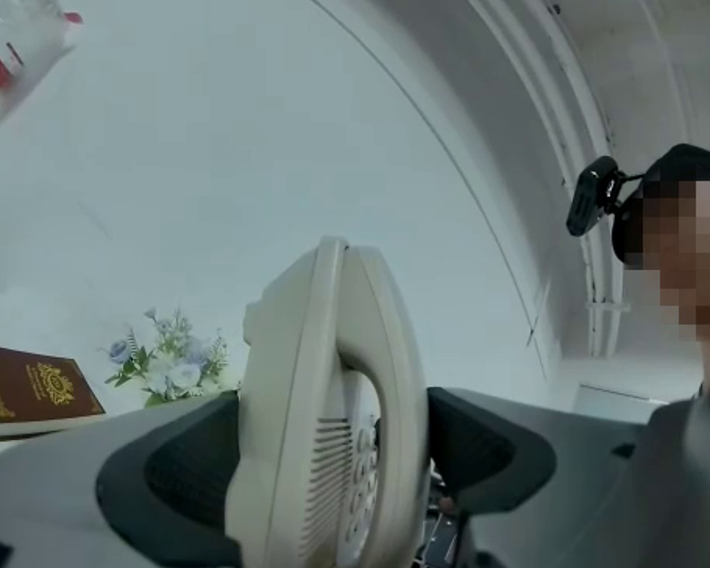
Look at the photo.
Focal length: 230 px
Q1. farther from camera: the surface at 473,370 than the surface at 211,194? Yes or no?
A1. Yes

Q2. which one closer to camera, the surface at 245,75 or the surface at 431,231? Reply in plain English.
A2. I'd say the surface at 245,75.

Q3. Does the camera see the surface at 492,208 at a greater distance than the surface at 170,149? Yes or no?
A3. Yes

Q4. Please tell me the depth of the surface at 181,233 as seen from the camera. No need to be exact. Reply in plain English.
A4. 18 inches.

